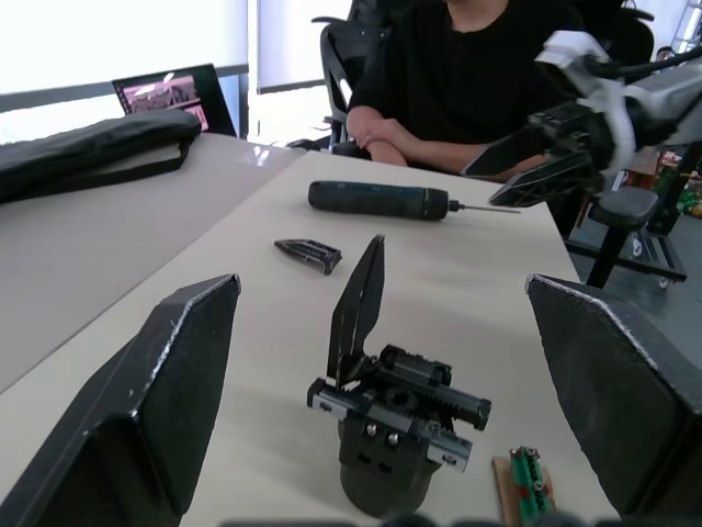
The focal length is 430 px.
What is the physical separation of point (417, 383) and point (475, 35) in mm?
807

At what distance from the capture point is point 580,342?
0.08 metres

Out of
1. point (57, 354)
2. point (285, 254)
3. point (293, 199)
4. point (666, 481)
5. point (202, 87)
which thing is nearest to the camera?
point (666, 481)

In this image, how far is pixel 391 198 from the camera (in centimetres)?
52.7

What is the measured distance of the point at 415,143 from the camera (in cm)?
87.5

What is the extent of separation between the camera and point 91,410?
0.191 feet

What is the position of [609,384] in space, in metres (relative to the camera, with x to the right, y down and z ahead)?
(0.044, 0.022, 0.072)

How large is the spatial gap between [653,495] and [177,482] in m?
0.07

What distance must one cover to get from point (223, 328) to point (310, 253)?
1.062ft

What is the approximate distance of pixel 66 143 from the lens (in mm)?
542

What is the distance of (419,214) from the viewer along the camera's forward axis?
52.9 cm

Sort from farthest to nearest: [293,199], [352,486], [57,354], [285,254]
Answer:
1. [293,199]
2. [285,254]
3. [57,354]
4. [352,486]

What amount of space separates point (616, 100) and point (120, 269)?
436 mm

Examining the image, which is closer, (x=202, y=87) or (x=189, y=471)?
(x=189, y=471)

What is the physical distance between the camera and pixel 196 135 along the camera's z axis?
0.75m

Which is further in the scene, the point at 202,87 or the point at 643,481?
the point at 202,87

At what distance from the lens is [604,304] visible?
75 mm

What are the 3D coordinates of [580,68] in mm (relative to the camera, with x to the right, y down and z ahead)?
(184, -145, 339)

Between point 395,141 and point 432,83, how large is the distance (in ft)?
0.44

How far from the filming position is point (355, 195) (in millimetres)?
525

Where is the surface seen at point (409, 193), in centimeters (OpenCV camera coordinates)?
(7.4, -7.3, 53.0)

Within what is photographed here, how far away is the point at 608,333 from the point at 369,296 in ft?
0.39

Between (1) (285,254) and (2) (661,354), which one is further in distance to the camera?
(1) (285,254)
